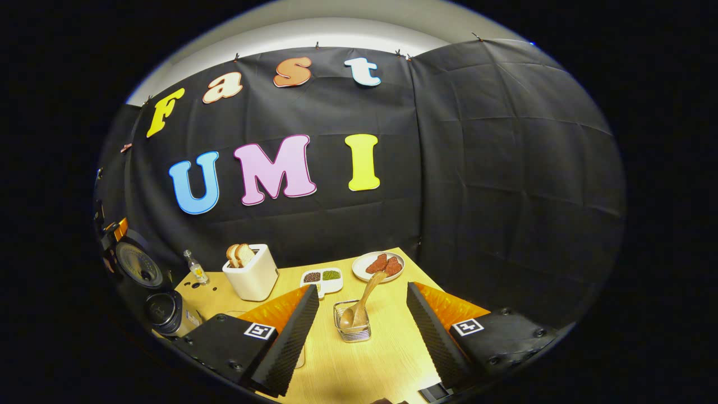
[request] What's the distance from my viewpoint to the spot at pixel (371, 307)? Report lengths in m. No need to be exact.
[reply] Its depth is about 0.45 m.
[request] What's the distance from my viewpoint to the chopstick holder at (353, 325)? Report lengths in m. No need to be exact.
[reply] Its depth is about 0.30 m.
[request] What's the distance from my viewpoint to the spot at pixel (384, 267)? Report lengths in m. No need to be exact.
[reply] Its depth is about 0.63 m.
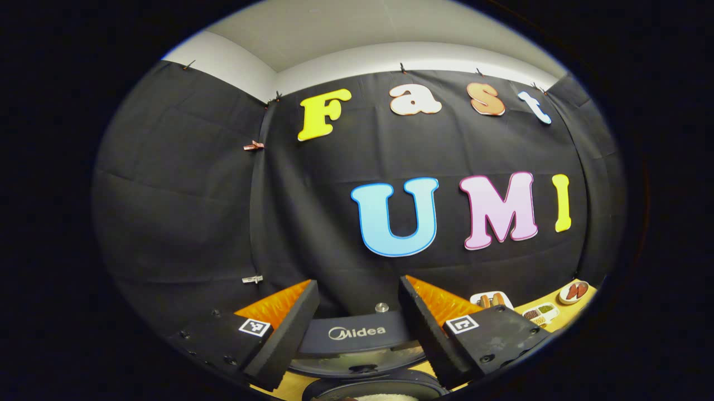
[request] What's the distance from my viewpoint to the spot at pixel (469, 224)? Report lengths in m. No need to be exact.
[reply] Its depth is about 0.55 m.
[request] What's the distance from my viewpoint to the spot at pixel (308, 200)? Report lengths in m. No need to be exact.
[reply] Its depth is about 0.74 m.
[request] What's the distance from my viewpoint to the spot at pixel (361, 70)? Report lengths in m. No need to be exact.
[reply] Its depth is about 0.78 m.
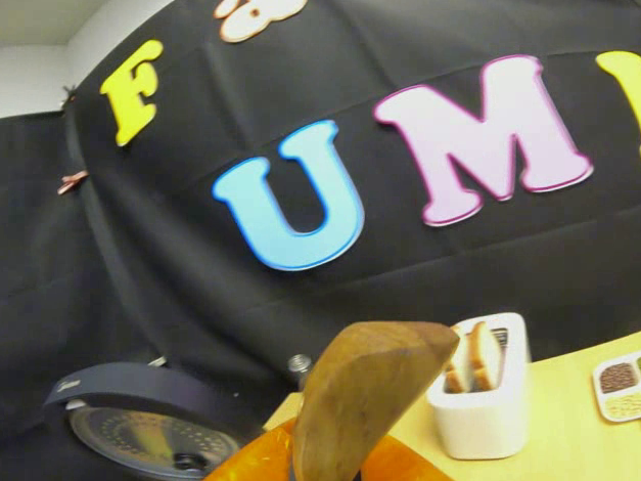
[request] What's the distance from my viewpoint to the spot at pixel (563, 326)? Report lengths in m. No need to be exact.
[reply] Its depth is about 0.55 m.
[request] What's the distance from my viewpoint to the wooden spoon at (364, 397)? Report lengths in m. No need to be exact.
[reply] Its depth is about 0.07 m.
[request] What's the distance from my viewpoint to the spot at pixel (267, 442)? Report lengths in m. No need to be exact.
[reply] Its depth is about 0.10 m.
